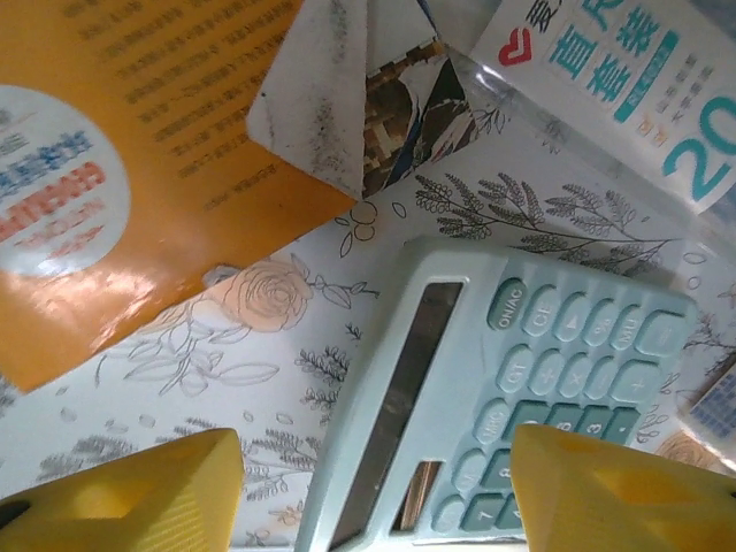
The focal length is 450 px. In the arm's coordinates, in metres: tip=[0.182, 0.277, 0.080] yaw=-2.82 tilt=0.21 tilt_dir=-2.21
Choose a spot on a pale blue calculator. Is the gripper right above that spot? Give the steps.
Pale blue calculator: at (518, 392)
Where the gripper would land: (357, 376)
Error right in the picture ~ 0.060 m
Error up in the picture ~ -0.026 m
Picture right, in the arm's axes = (cos(yaw), sin(yaw)) = (cos(-2.82), sin(-2.82)) = (-0.949, -0.316)
Picture up, in the arm's axes = (-sin(yaw), cos(yaw)) = (0.316, -0.949)
Move = error right * picture right + error up * picture up = 0.060 * (-0.949, -0.316) + (-0.026) * (0.316, -0.949) = (-0.065, 0.006) m
New position = tip + move = (0.182, 0.277) + (-0.065, 0.006) = (0.117, 0.283) m
Distance to move = sqrt((-0.065)**2 + 0.006**2) = 0.065 m
Lined up (within 0.02 m)? 0.065 >= 0.02, so no
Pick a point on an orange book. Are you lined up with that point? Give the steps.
Orange book: at (128, 173)
Where the gripper would land: (357, 376)
Error right in the picture ~ -0.056 m
Error up in the picture ~ 0.053 m
Picture right, in the arm's axes = (cos(yaw), sin(yaw)) = (cos(-2.82), sin(-2.82)) = (-0.949, -0.316)
Picture up, in the arm's axes = (-sin(yaw), cos(yaw)) = (0.316, -0.949)
Move = error right * picture right + error up * picture up = -0.056 * (-0.949, -0.316) + 0.053 * (0.316, -0.949) = (0.070, -0.033) m
New position = tip + move = (0.182, 0.277) + (0.070, -0.033) = (0.252, 0.244) m
Distance to move = sqrt(0.070**2 + (-0.033)**2) = 0.077 m
Lined up (within 0.02 m)? 0.077 >= 0.02, so no
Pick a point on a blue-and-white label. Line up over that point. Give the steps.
Blue-and-white label: at (610, 81)
Where the gripper would land: (357, 376)
Error right in the picture ~ 0.086 m
Error up in the picture ~ 0.076 m
Picture right, in the arm's axes = (cos(yaw), sin(yaw)) = (cos(-2.82), sin(-2.82)) = (-0.949, -0.316)
Picture up, in the arm's axes = (-sin(yaw), cos(yaw)) = (0.316, -0.949)
Move = error right * picture right + error up * picture up = 0.086 * (-0.949, -0.316) + 0.076 * (0.316, -0.949) = (-0.058, -0.099) m
New position = tip + move = (0.182, 0.277) + (-0.058, -0.099) = (0.124, 0.178) m
Distance to move = sqrt((-0.058)**2 + (-0.099)**2) = 0.115 m
Lined up before the move (within 0.02 m)? 0.115 >= 0.02, so no
